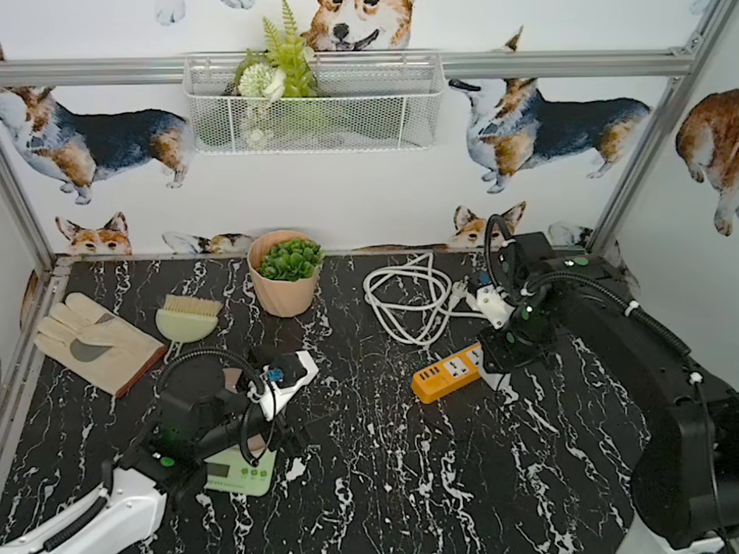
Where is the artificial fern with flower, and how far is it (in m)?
(279, 69), 0.834 m
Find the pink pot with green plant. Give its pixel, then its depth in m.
(284, 264), 1.044 m
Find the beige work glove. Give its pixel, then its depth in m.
(110, 353), 1.079 m
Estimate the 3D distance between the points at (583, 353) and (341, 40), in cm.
70.6
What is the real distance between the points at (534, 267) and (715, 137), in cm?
52.1
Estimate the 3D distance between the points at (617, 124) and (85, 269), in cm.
108.2
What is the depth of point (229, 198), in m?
1.175
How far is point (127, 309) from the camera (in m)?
1.158
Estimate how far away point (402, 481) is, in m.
0.919
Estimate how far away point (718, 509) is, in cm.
49.8
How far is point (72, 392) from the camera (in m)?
1.028
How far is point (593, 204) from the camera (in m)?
1.197
